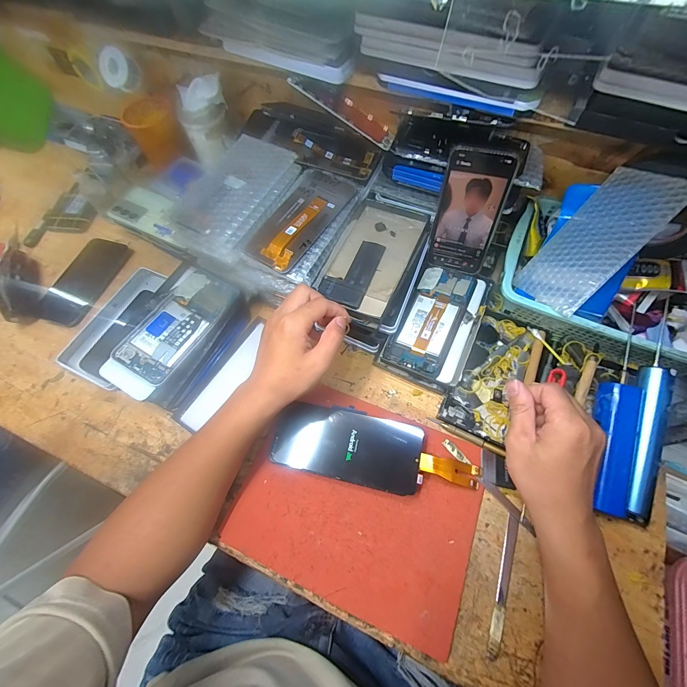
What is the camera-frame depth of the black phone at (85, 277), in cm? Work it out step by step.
Edge pixels: (117, 242), (52, 323)
Real span across the line of sight ~ 16.9 cm
Apparent span = sqrt((117 - 52)**2 + (323 - 242)**2) = 104 px
Focal length ~ 320 px
Distance = focal length * real span / apparent span = 320 * 16.9 / 104 = 52.0 cm
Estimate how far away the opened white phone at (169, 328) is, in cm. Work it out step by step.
Edge pixels: (214, 276), (129, 396)
Real span across the line of sight ~ 19.1 cm
Apparent span = sqrt((214 - 129)**2 + (396 - 276)**2) = 147 px
Distance = focal length * real span / apparent span = 320 * 19.1 / 147 = 41.6 cm
